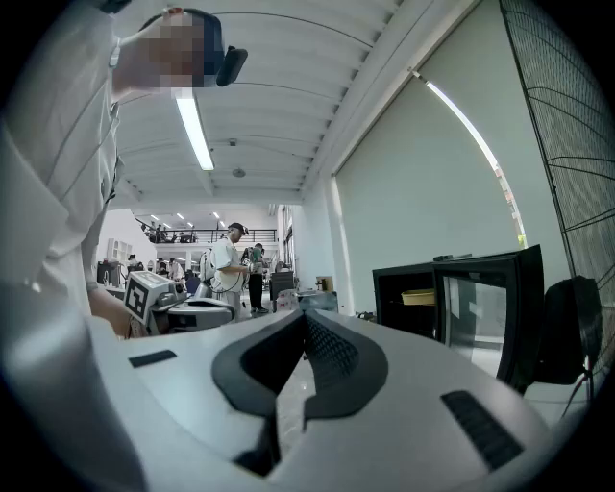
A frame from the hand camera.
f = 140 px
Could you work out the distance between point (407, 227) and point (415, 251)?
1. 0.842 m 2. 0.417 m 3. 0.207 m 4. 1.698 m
3. 0.207 m
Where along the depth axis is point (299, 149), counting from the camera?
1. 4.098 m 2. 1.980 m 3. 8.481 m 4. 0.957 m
2. 1.980 m
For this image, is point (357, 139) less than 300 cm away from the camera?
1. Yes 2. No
1. Yes
